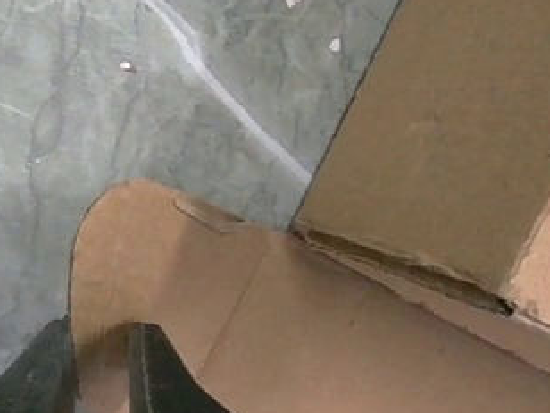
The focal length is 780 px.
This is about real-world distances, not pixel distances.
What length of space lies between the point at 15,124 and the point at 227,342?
0.064 metres

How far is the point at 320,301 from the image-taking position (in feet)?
0.569

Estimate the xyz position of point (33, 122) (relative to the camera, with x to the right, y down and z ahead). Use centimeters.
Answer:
(-4.7, -1.6, 14.6)

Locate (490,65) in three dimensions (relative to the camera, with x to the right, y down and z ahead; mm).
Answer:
(33, -22, 130)

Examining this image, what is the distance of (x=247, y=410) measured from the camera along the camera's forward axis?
0.564ft

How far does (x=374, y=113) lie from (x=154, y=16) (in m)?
0.047

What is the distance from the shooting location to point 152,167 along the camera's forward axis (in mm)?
157

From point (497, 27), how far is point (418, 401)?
0.092 meters

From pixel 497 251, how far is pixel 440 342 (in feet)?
0.268

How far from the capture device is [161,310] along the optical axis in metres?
0.161

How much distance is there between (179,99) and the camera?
0.513 ft

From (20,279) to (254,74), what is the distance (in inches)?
2.50

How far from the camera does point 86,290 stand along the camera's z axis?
155 millimetres

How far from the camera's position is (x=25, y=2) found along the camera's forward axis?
14.2 centimetres

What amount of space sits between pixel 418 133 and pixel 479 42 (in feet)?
0.057

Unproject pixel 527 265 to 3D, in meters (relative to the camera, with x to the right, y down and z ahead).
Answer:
(0.032, 0.008, 0.106)

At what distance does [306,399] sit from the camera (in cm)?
17.7

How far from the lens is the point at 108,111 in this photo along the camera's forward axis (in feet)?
0.497
